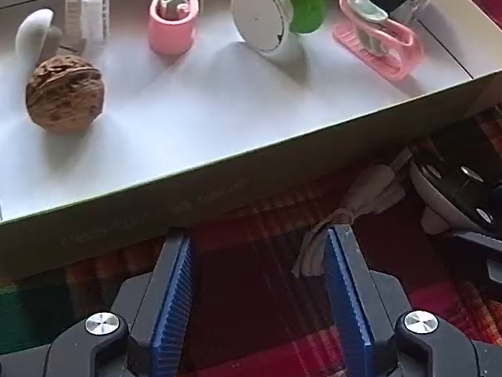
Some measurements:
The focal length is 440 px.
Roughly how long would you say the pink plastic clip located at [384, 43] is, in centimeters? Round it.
The physical length of the pink plastic clip located at [384, 43] comes to roughly 4 centimeters.
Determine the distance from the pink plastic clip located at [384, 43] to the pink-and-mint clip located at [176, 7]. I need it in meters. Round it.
Going straight from the pink plastic clip located at [384, 43] to the pink-and-mint clip located at [176, 7] covers 0.10 meters.
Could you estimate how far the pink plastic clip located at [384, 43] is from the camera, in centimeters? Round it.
The pink plastic clip located at [384, 43] has a depth from the camera of 20 centimeters.
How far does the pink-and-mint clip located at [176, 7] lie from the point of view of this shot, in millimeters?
Looking through the camera, the pink-and-mint clip located at [176, 7] is about 196 millimeters away.
